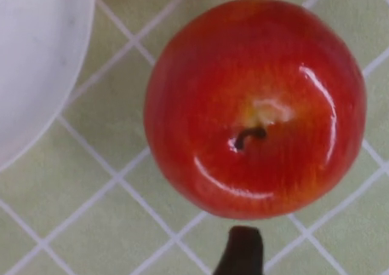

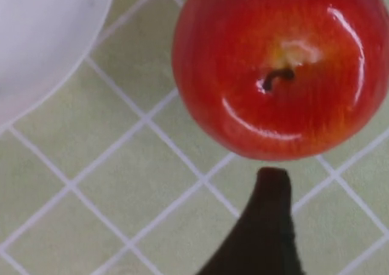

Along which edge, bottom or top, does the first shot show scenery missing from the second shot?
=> Top.
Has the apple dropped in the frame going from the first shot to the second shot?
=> No.
